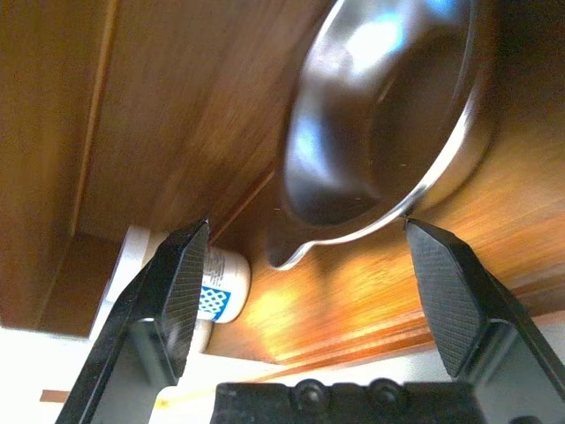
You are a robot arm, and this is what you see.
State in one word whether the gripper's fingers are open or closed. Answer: Open
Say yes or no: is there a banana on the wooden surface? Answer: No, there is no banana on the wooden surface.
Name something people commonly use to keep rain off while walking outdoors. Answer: People commonly use an umbrella to keep rain off.
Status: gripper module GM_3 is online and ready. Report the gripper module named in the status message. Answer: The gripper module is GM_3.
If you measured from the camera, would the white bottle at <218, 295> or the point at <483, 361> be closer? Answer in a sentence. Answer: That's the point at <483, 361>.
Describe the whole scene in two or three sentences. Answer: A gripper with two dark, textured fingers reaches toward a shiny dark metallic container on a wooden surface. A white cylindrical item with a blue patterned label sits beside the left finger. Brown wooden panels surround the items, like the inside of a cupboard or shelf.
